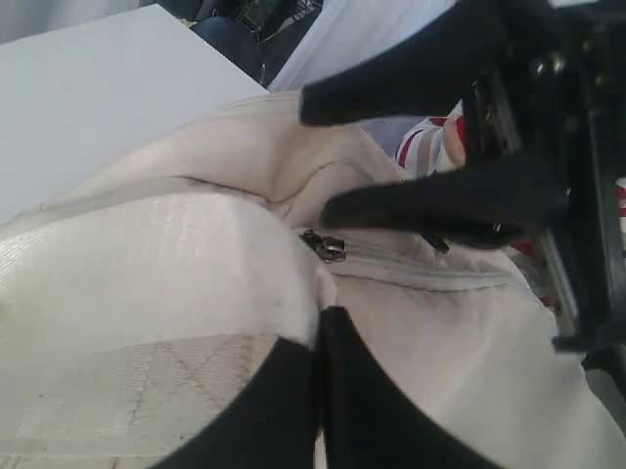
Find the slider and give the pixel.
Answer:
[323, 245]

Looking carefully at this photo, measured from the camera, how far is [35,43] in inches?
18.85

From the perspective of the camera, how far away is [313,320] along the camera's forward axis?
10.6cm

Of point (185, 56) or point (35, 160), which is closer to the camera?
point (35, 160)

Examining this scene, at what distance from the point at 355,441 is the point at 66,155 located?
1.302 ft

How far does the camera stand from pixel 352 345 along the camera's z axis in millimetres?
95

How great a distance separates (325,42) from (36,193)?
1.969m

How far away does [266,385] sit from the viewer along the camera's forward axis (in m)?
0.081

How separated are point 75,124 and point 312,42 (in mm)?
1878

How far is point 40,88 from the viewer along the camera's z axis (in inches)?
17.16

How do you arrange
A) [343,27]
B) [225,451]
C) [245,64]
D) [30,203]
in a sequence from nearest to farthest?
1. [225,451]
2. [30,203]
3. [245,64]
4. [343,27]

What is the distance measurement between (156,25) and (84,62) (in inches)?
6.87

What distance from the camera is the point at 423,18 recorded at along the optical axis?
2.005 meters

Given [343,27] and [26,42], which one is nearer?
[26,42]

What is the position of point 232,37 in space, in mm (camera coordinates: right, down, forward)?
(-247, -548, 1515)

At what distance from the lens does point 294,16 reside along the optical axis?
8.611 feet

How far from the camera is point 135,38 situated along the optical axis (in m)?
0.594

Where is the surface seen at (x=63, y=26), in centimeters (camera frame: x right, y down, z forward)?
(-29.1, -21.9, 57.2)
